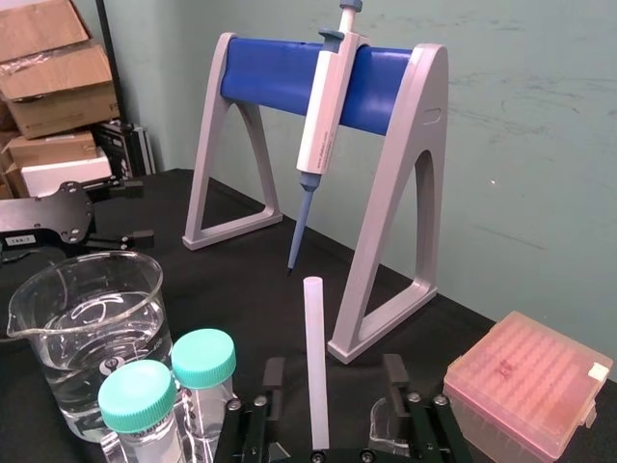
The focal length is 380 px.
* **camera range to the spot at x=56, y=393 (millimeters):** 260
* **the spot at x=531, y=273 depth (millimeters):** 645
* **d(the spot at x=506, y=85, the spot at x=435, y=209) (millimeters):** 341
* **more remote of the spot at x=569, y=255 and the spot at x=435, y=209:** spot at x=569, y=255
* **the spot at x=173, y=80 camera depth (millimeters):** 1319
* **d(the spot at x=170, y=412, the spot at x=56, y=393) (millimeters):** 130
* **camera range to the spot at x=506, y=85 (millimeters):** 580
